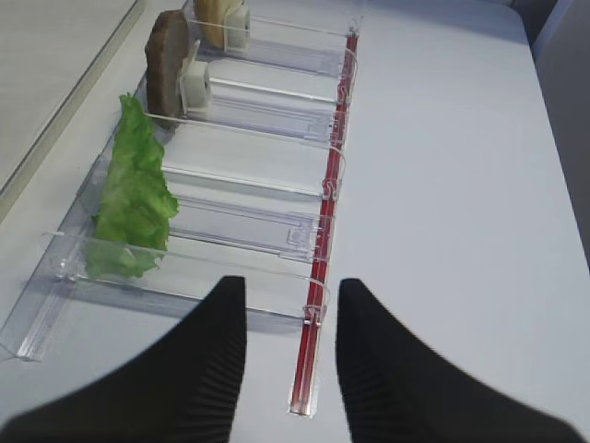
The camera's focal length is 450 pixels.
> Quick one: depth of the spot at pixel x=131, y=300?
Roughly 29.6 cm from the viewpoint.
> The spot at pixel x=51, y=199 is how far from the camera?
It's roughly 33.8 cm from the lens.
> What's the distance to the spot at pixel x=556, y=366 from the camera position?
Somewhere near 29.6 cm.
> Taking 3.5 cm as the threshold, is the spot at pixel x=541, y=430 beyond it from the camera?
Yes
